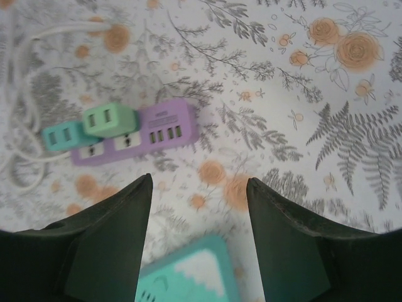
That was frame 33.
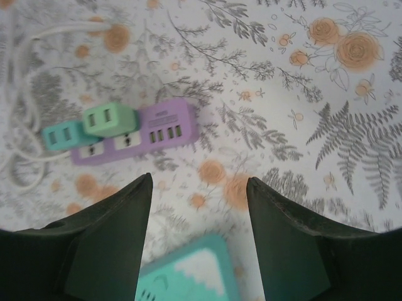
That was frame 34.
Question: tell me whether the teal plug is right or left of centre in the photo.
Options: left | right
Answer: left

